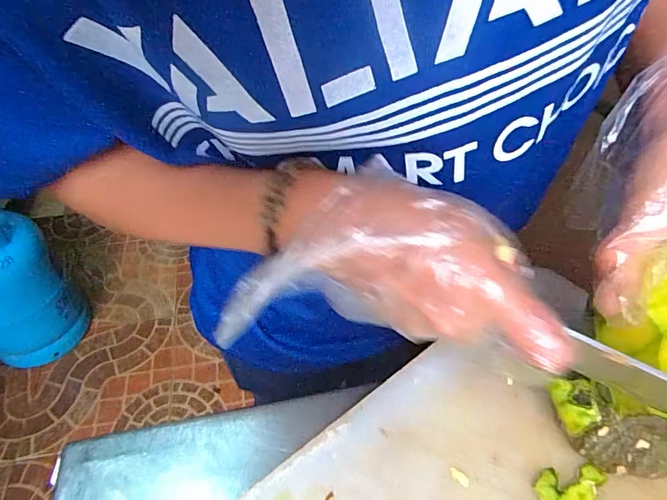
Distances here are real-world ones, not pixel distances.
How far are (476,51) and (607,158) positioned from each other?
122 millimetres

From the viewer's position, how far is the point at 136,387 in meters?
1.105

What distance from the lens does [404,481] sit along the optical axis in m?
0.249

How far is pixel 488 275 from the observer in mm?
189

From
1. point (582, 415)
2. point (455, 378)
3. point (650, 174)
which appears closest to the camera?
point (650, 174)

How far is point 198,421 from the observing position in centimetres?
28.4

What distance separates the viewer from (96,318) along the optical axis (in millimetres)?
1261

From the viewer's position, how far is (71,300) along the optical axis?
3.951 feet

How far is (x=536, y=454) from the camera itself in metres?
0.266

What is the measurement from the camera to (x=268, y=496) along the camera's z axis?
0.786 feet

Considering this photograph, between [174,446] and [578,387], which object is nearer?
[578,387]

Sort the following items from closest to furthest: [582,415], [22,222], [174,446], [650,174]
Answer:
1. [650,174]
2. [582,415]
3. [174,446]
4. [22,222]

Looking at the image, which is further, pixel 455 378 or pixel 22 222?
pixel 22 222

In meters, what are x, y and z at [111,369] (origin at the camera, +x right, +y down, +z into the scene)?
(-0.639, 0.345, 1.138)

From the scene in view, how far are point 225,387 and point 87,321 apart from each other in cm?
49.6

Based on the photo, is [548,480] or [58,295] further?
[58,295]

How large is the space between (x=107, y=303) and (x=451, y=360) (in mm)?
1291

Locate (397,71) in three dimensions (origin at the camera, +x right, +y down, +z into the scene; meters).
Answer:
(0.025, -0.072, 0.175)

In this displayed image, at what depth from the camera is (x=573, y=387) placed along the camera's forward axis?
24.8cm

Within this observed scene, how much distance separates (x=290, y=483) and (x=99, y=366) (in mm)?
1130

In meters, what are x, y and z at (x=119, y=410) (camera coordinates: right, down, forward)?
(-0.572, 0.428, 1.053)

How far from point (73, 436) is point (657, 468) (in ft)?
3.918

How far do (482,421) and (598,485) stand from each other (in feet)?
0.221
